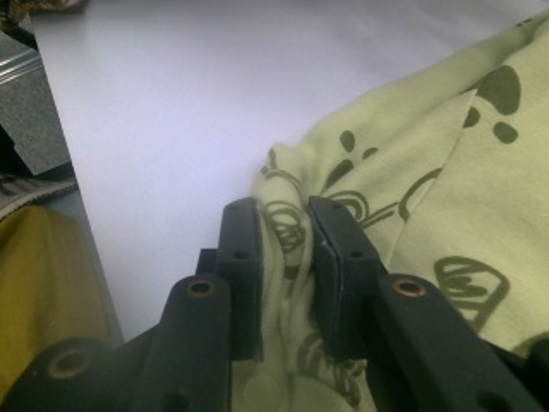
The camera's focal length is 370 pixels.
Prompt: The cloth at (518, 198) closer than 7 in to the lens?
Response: Yes

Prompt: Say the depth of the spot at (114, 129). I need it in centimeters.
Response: It's 14.0 cm away.

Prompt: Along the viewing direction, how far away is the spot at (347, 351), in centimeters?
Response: Roughly 7.9 cm.

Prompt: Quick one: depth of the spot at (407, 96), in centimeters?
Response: About 11.9 cm from the camera.

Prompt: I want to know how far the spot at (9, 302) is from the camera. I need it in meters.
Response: It's about 0.188 m away.

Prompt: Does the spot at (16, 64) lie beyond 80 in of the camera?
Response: No

